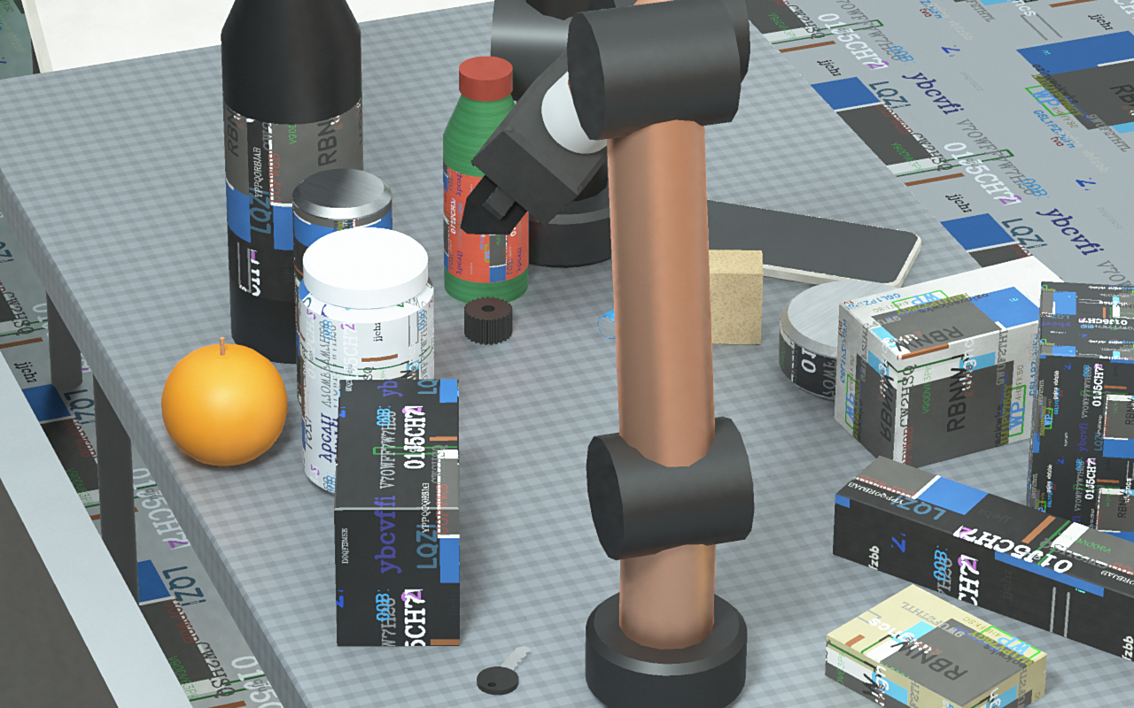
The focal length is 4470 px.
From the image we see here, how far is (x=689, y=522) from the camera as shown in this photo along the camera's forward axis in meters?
2.140

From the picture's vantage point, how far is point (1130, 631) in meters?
2.231

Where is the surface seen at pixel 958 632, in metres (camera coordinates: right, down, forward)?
(0.194, 0.138, 2.214)

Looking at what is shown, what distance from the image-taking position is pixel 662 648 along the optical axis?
218.3 centimetres

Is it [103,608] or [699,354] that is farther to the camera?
[699,354]

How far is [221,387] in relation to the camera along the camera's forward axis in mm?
2356

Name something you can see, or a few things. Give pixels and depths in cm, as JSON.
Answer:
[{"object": "gear", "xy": [488, 320], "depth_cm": 250.0}]

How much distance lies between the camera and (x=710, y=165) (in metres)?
2.693

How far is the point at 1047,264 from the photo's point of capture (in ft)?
13.727

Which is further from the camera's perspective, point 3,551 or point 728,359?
point 728,359

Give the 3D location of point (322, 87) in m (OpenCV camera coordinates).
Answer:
(-0.132, -0.144, 2.404)

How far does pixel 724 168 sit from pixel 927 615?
52.9cm

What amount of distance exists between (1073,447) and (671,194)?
30.6 centimetres

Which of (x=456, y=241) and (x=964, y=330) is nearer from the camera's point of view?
(x=964, y=330)

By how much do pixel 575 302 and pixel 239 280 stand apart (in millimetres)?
200

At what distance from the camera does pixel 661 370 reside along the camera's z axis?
2.117 meters

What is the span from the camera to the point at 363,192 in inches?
93.63

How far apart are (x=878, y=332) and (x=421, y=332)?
24.6 centimetres
